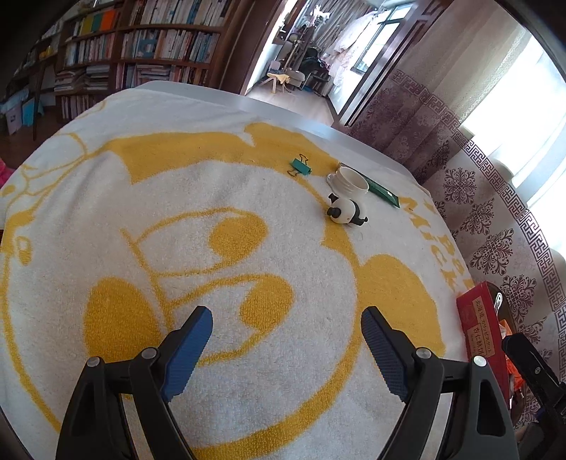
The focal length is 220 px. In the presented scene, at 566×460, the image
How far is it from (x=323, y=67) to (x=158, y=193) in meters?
4.475

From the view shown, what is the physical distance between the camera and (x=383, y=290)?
203mm

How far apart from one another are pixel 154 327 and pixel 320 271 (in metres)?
0.135

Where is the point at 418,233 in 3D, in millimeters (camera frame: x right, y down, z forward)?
(224, -27, 320)

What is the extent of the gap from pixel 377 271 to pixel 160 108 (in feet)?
1.282

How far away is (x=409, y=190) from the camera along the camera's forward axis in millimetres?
429

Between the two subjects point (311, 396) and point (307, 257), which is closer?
point (311, 396)

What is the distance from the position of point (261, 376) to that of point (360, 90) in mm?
1585

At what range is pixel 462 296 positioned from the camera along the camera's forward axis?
0.250 meters

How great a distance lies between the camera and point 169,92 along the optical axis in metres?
0.311

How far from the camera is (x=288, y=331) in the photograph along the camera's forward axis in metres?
0.140

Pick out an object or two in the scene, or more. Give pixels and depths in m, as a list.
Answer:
- panda toy (345, 211): 0.222 m
- towel (219, 198): 0.188 m

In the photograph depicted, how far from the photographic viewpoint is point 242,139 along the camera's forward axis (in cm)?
26.6

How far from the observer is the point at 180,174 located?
186 millimetres

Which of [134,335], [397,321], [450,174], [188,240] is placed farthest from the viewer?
[450,174]

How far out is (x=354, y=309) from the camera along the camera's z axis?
0.175m

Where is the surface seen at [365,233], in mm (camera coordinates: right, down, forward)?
(95, -19, 248)

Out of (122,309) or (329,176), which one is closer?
(122,309)
